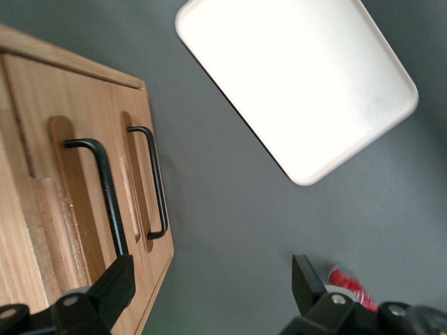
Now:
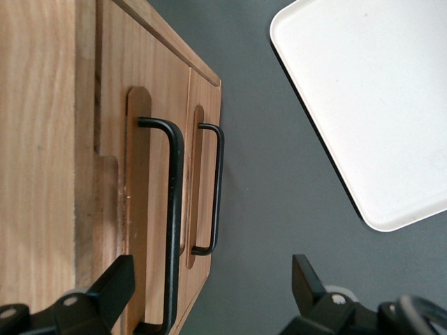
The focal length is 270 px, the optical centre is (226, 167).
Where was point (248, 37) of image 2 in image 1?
[160, 37]
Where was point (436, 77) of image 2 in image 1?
[323, 49]
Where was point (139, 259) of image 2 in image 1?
[94, 251]
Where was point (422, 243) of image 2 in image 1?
[338, 187]
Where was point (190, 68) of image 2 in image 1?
[106, 82]
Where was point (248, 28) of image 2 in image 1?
[158, 29]
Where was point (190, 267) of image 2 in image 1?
[150, 251]
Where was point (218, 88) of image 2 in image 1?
[142, 89]
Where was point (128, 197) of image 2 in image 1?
[71, 205]
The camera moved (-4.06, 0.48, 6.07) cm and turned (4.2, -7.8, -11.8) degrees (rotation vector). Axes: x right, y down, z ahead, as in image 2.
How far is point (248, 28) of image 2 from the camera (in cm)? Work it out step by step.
Same point in image 1: (158, 29)
Lens distortion: small
Without the rotation = (158, 29) rotated by (-4.2, 7.8, 11.8) degrees = (223, 48)
Parallax in x = 223 - 248 = -25 px
Pixels from centre = 223 - 226 = -3 px
Depth = (focal length × move right - pixels from centre × move ahead) / parallax = (270 × (-4.06) - (-3) × 6.07) / (-25) = (-1096.2 - (-18.21)) / (-25) = -1077.99 / (-25) = 43.1 cm
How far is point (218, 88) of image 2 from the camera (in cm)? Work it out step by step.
Same point in image 1: (142, 89)
Lens distortion: small
Without the rotation = (142, 89) rotated by (-4.2, 7.8, 11.8) degrees = (197, 101)
Parallax in x = 197 - 218 = -21 px
Pixels from centre = 197 - 226 = -29 px
Depth = (focal length × move right - pixels from centre × move ahead) / parallax = (270 × (-4.06) - (-29) × 6.07) / (-21) = (-1096.2 - (-176.03)) / (-21) = -920.17 / (-21) = 43.8 cm
